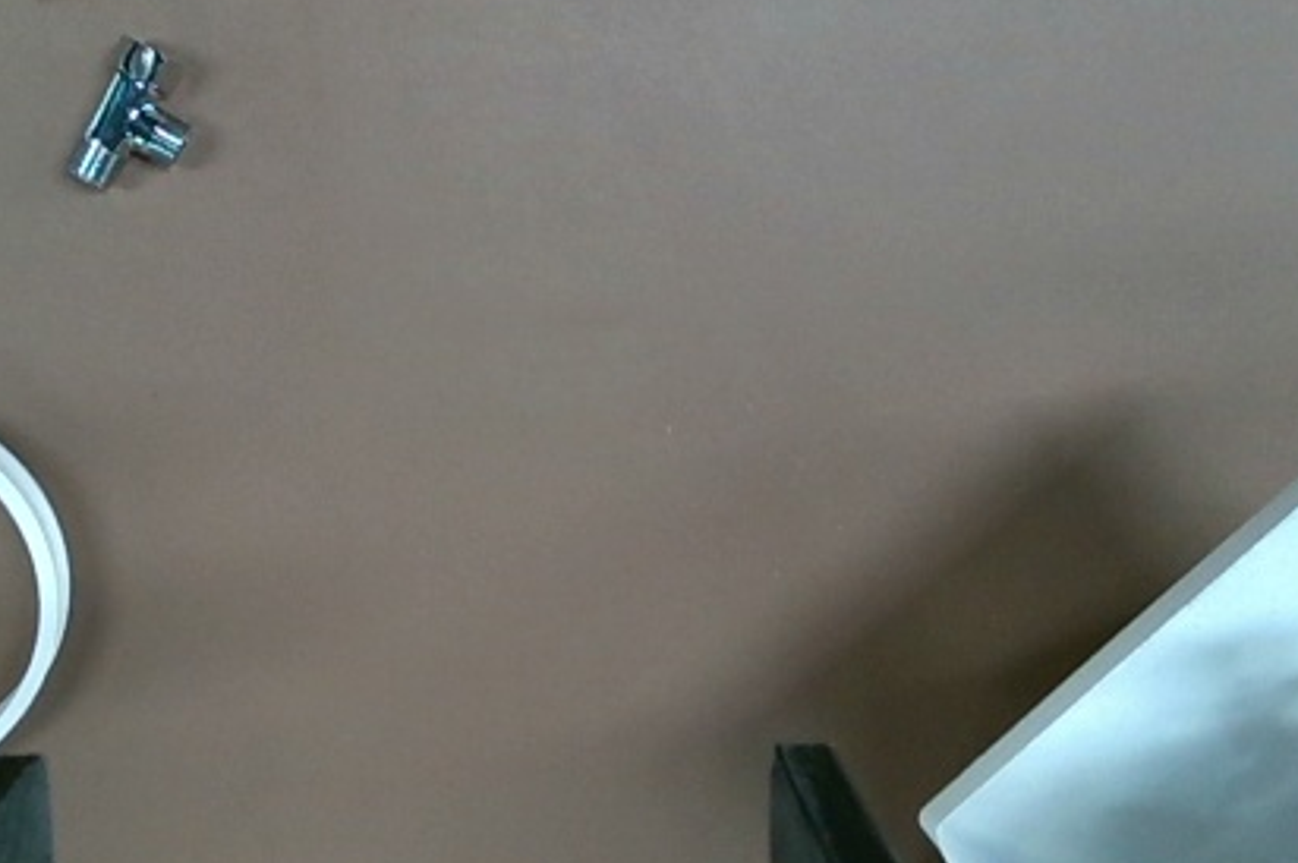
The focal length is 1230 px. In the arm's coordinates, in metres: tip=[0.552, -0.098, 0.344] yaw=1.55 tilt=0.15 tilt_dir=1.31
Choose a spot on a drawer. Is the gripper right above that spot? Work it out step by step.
Drawer: at (1242, 776)
Spot straight below the gripper: (348, 366)
Error right in the image: about 0.306 m
Error up in the image: about -0.140 m
Image right, in the arm's axes = (cos(yaw), sin(yaw)) = (cos(1.55), sin(1.55)) = (0.021, 1.000)
Image up, in the arm's axes = (-sin(yaw), cos(yaw)) = (-1.000, 0.021)
Move = error right * image right + error up * image up = 0.306 * (0.021, 1.000) + (-0.140) * (-1.000, 0.021) = (0.146, 0.303) m
Goal = tip + move = (0.552, -0.098) + (0.146, 0.303) = (0.698, 0.205) m
Length of the move = sqrt(0.146^2 + 0.303^2) = 0.336 m
Lined up (within 0.02 m)? 0.336 >= 0.02, so no
